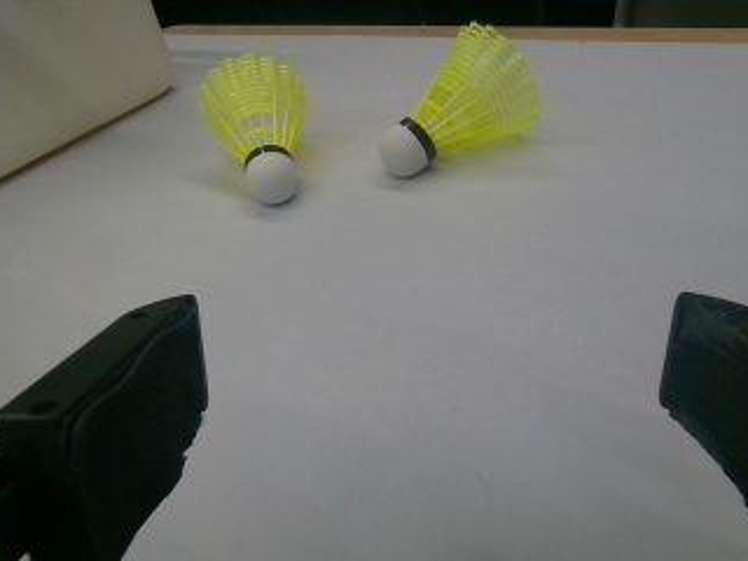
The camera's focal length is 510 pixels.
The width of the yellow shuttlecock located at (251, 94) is 52 millimetres.
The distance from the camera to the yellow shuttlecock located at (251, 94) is 272 millimetres.
